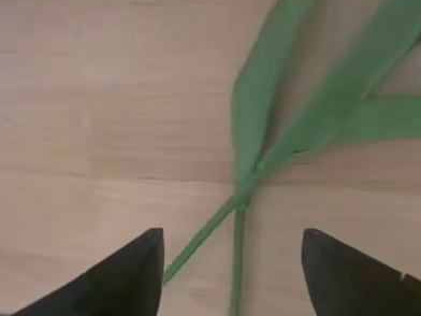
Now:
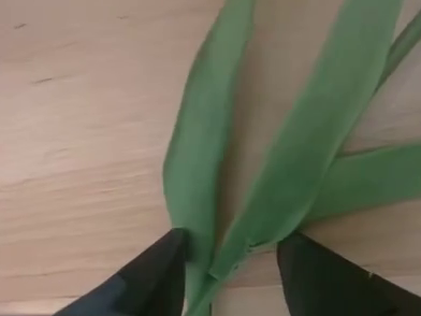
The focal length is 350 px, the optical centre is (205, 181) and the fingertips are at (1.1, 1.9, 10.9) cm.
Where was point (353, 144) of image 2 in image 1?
[385, 89]
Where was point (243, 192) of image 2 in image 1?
[290, 115]
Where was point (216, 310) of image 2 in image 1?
[254, 200]
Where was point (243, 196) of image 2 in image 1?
[290, 118]
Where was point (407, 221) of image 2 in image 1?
[413, 153]
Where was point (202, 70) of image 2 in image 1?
[278, 14]
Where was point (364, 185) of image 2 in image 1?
[387, 121]
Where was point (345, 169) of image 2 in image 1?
[372, 108]
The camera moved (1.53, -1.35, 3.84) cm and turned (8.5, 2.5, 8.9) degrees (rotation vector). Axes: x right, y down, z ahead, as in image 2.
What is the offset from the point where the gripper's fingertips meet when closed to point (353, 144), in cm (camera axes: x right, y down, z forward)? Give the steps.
Same point in image 1: (385, 89)
Lens distortion: small
Corrected for the turn = (385, 89) rotated by (-8.5, -2.5, -8.9) degrees = (349, 120)
Shift in y = 120 - 144 = -24 px
Pixels from centre = 120 - 181 = -61 px
Depth = (focal length * move down - pixels from centre * move ahead) / shift = (350 * (-1.35) - (-61) * 3.84) / (-24) = (-472.5 - (-234.24)) / (-24) = -238.26 / (-24) = 9.9 cm
Right of the camera = (x - centre x) * depth / focal length = (353 - 205) * 9.9 / 350 = 4.2 cm
Down from the camera = (y - centre y) * depth / focal length = (144 - 181) * 9.9 / 350 = -1.0 cm
Offset = (right, down, depth) - fingertips = (4.2, -1.0, 9.9) - (1.1, 1.9, 10.9) = (3.1, -2.9, -1.0) cm
Would the fingertips close on that exact spot? no
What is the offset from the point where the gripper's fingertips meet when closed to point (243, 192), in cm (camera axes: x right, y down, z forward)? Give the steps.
Same point in image 1: (290, 115)
Lens distortion: small
Corrected for the turn = (290, 115) rotated by (-8.5, -2.5, -8.9) degrees = (266, 157)
Shift in y = 157 - 192 = -35 px
Pixels from centre = 157 - 181 = -24 px
Depth = (focal length * move down - pixels from centre * move ahead) / shift = (350 * (-1.35) - (-24) * 3.84) / (-35) = (-472.5 - (-92.16)) / (-35) = -380.34 / (-35) = 10.9 cm
Right of the camera = (x - centre x) * depth / focal length = (243 - 205) * 10.9 / 350 = 1.2 cm
Down from the camera = (y - centre y) * depth / focal length = (192 - 181) * 10.9 / 350 = 0.3 cm
Offset = (right, down, depth) - fingertips = (1.2, 0.3, 10.9) - (1.1, 1.9, 10.9) = (0.1, -1.6, 0.0) cm
Would the fingertips close on that exact spot? maybe
